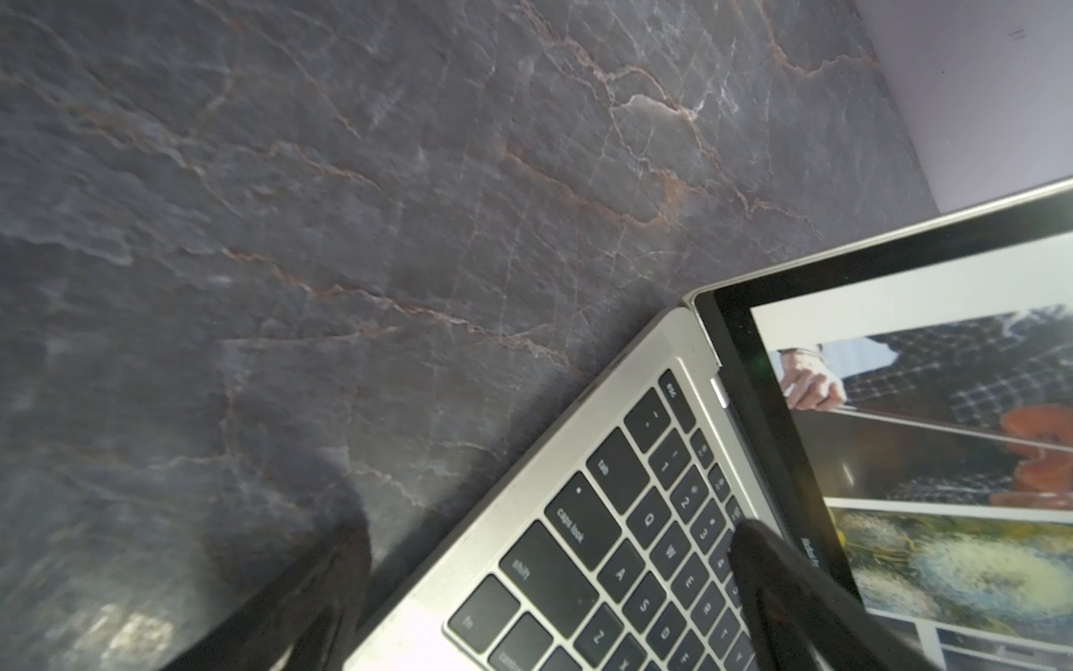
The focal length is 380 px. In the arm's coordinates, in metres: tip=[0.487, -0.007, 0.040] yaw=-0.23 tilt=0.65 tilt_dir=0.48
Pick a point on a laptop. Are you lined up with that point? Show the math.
Laptop: at (907, 334)
Going straight down, the gripper lands at: (514, 514)
Error right in the image ≈ 0.104 m
Error up in the image ≈ 0.048 m
Image right, in the arm's axes = (cos(yaw), sin(yaw)) = (cos(-0.23), sin(-0.23)) = (0.974, -0.228)
Image up, in the arm's axes = (-sin(yaw), cos(yaw)) = (0.228, 0.974)
Move = error right × image right + error up × image up = 0.104 × (0.974, -0.228) + 0.048 × (0.228, 0.974) = (0.112, 0.023) m
New position = tip + move = (0.487, -0.007) + (0.112, 0.023) = (0.599, 0.016) m
Distance to move = √(0.112² + 0.023²) = 0.114 m
Lined up (within 0.02 m)? 0.114 ≥ 0.02, so no
